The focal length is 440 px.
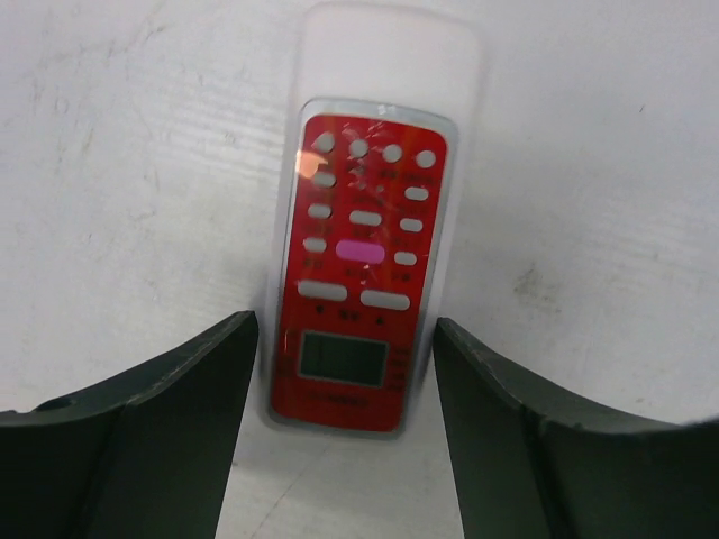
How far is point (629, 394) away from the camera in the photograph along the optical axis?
15.3 cm

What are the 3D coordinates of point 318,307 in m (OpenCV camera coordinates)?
(-0.012, 0.010, 0.138)

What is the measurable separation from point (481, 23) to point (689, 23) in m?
0.061

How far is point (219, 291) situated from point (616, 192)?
13.5cm

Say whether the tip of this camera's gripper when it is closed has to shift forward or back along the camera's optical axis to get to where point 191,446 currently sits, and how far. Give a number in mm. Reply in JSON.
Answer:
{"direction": "back", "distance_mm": 53}

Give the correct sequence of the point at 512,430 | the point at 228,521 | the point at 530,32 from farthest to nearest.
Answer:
the point at 228,521, the point at 530,32, the point at 512,430

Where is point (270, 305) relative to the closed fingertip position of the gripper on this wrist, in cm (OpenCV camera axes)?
(-2.5, -0.6, 0.3)

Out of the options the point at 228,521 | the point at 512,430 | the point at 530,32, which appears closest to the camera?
the point at 512,430

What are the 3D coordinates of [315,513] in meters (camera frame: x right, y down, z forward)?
(-0.016, 0.091, 0.167)

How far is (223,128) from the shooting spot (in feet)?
0.463

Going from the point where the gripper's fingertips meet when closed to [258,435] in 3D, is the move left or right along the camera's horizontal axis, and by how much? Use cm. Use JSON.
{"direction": "left", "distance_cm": 3.1}

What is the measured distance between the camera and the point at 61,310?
15.5 centimetres

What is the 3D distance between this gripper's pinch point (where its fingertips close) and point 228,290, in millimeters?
41

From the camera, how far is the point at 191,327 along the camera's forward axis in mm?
155

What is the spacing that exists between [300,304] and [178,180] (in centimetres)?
5.8

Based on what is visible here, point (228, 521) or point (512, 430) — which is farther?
point (228, 521)

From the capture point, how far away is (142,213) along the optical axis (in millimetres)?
147

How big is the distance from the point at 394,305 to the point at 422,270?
14mm

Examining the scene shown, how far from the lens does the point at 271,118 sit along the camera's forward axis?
0.460 ft

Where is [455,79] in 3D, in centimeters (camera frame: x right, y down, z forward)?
(3.0, -6.0, 13.6)

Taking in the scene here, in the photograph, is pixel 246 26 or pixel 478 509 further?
pixel 246 26

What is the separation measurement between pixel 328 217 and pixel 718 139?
0.406ft

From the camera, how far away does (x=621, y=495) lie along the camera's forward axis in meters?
0.048

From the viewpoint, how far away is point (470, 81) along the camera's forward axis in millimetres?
136

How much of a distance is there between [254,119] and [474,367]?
0.101 metres

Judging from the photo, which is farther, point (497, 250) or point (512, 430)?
point (497, 250)

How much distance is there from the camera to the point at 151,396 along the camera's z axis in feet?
0.261
